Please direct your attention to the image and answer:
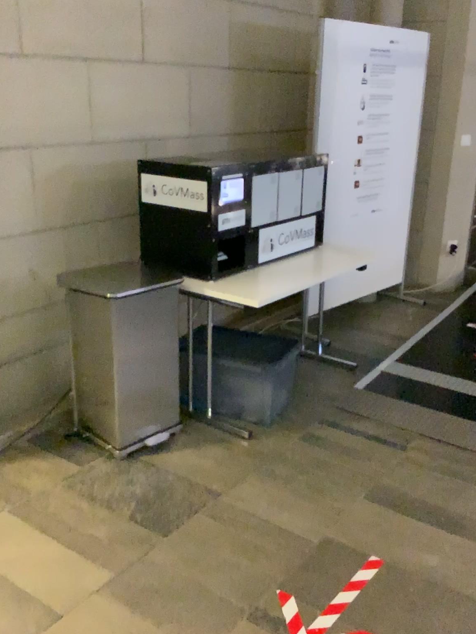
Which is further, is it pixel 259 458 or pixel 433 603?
pixel 259 458

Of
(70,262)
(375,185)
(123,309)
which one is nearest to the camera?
(123,309)

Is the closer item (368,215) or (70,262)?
(70,262)

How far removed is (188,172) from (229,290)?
0.58 meters

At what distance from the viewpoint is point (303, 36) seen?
471 centimetres

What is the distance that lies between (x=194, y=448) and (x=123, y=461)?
33 cm

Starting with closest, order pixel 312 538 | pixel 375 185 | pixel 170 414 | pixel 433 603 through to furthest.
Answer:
1. pixel 433 603
2. pixel 312 538
3. pixel 170 414
4. pixel 375 185

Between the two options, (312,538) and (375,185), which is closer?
(312,538)

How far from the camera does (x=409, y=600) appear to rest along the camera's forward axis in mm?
2115

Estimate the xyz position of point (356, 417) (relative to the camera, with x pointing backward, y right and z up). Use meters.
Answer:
(-3.33, 0.59, -0.51)

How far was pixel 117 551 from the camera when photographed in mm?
2329

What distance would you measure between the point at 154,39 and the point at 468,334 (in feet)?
8.50

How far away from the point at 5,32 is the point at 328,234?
245 centimetres

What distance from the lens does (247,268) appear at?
3244 mm

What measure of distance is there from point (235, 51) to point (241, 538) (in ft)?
10.00

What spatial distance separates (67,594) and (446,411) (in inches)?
81.8

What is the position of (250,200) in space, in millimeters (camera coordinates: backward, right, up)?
(-3219, 62, 563)

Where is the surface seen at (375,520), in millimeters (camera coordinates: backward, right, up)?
(-2512, 521, -773)

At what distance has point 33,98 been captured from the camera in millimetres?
3062

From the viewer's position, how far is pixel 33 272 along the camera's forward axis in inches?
128

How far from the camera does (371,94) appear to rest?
4306 millimetres

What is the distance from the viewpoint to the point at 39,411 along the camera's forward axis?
3.40 metres

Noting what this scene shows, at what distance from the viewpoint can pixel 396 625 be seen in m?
2.02
